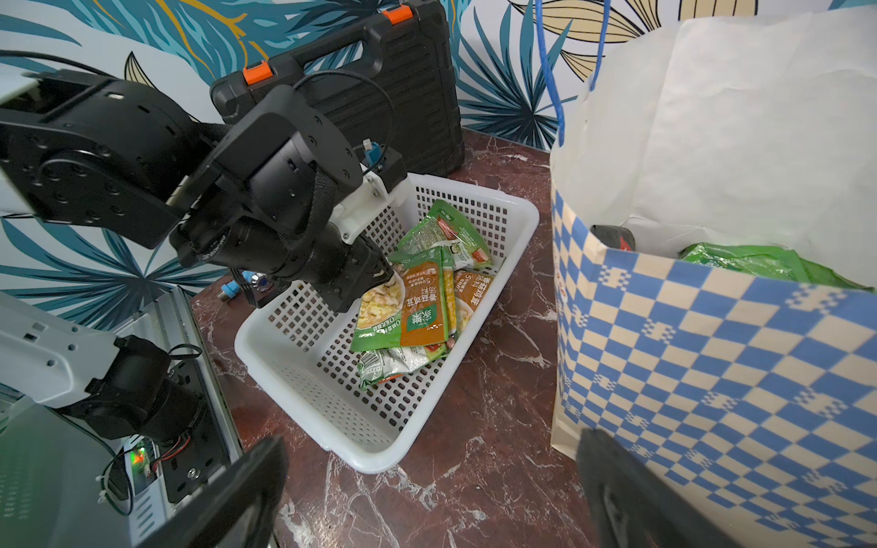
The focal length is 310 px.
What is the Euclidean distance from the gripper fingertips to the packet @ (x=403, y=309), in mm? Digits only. 331
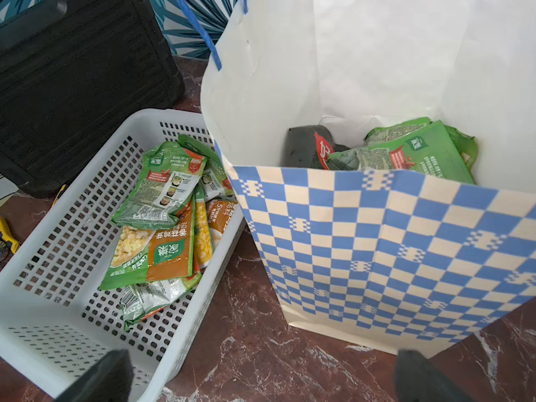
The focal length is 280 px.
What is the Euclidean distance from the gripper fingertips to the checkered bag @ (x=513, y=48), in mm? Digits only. 324
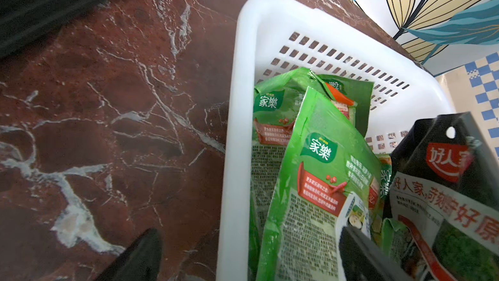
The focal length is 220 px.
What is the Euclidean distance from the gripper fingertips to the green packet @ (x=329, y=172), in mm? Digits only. 82
